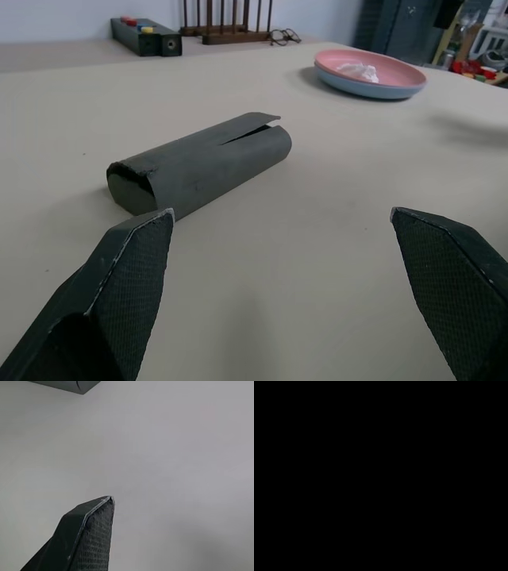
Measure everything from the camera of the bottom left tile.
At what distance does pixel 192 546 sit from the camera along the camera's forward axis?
0.564ft

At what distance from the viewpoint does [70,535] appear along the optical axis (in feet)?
0.23

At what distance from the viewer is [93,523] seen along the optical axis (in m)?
0.08

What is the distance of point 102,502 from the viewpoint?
0.302 feet

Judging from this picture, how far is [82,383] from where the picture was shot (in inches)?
13.38

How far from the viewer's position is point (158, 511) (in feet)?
0.68

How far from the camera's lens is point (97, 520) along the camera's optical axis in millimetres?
83

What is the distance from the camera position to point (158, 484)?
229mm

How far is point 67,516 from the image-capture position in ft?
0.25

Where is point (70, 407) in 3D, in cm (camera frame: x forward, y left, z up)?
(32.9, 5.9, 7.3)
